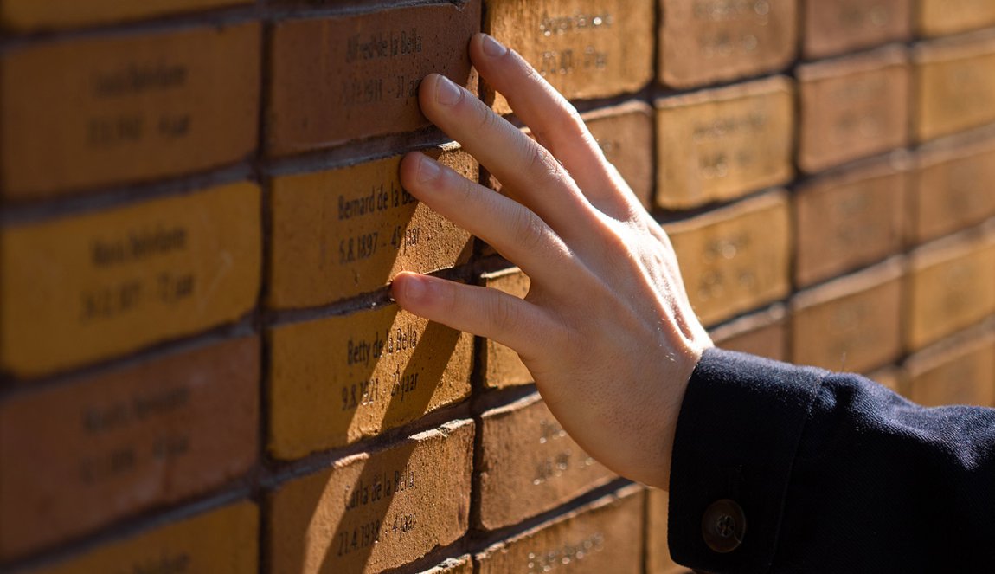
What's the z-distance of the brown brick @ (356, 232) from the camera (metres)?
0.889
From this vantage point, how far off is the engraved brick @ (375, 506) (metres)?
0.926
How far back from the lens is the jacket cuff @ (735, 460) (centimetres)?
95.1
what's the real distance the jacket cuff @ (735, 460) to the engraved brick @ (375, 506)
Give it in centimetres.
17.9
